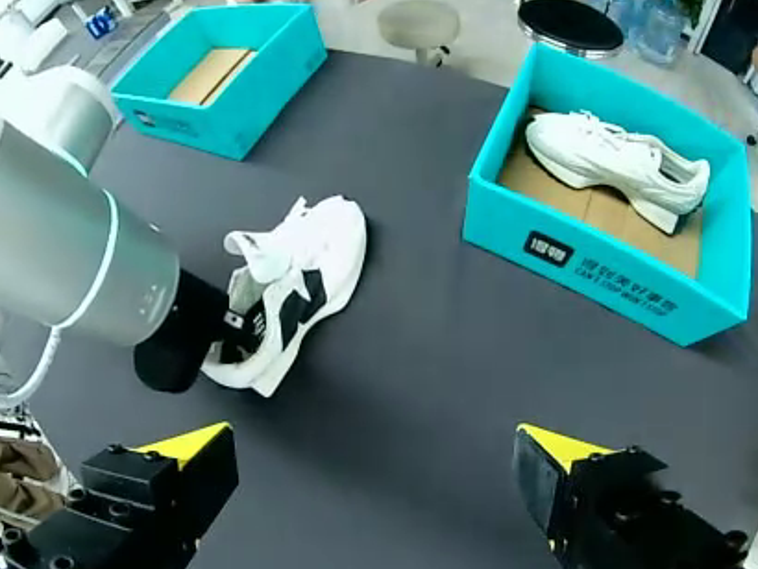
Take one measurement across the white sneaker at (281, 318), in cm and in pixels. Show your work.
Actual span ~ 25.8 cm
Edge pixels: (267, 396), (303, 200)
Apparent span = sqrt((303 - 267)**2 + (396 - 200)**2) = 199 px
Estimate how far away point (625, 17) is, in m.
1.471
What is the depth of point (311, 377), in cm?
48.8
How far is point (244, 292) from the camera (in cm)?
44.7
